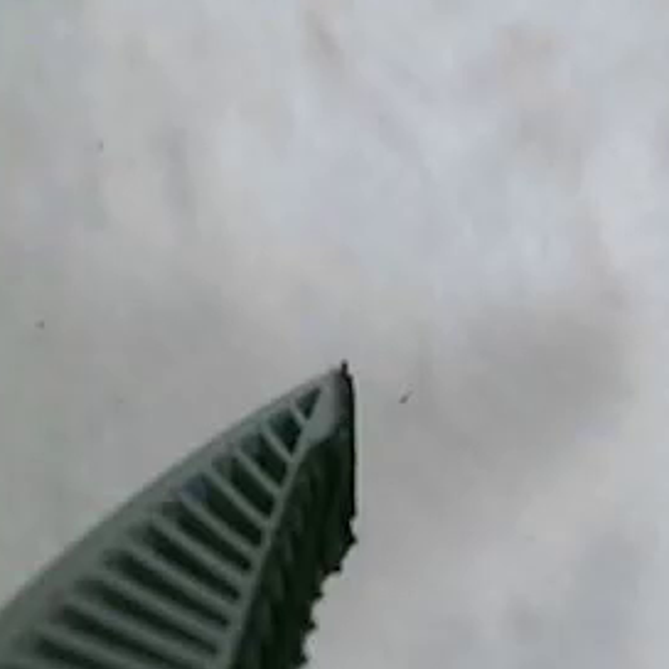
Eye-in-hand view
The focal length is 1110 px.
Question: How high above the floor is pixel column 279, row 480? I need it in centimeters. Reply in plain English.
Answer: Its height is 5.3cm.

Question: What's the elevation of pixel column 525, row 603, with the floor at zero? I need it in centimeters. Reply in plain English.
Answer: It's 0.0cm up.

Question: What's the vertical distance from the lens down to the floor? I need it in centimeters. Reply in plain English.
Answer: The camera is at 15.9cm.

